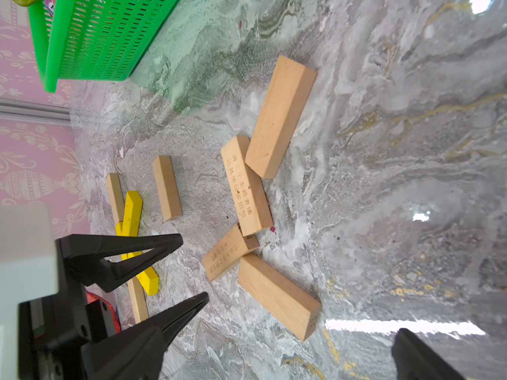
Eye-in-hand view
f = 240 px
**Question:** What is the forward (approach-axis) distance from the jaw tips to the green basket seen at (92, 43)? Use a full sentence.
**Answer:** Only counting the approach direction, the green basket seen at (92, 43) is forward of the fingertip plane by 24.6cm.

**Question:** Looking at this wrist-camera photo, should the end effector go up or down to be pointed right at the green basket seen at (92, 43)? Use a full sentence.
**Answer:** For the fingers to point right at the green basket seen at (92, 43), the wrist-cam view says move up.

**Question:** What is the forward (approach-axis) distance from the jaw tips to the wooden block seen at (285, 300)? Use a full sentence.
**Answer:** Moving straight along its axis, the tool tip reaches the level of the wooden block seen at (285, 300) after 6.5cm.

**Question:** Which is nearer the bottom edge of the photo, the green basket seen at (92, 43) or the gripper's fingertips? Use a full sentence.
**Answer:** The gripper's fingertips are nearer the bottom of the photo than the green basket seen at (92, 43).

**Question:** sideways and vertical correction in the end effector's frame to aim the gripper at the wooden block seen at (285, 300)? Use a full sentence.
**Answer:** To center the wooden block seen at (285, 300) on the tool axis, the gripper moves 0.7cm to the right and 4.7cm down.

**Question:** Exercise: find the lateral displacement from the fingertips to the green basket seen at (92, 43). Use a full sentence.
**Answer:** For the fingers to line up with the green basket seen at (92, 43), the hand should shift 20.4cm to the left.

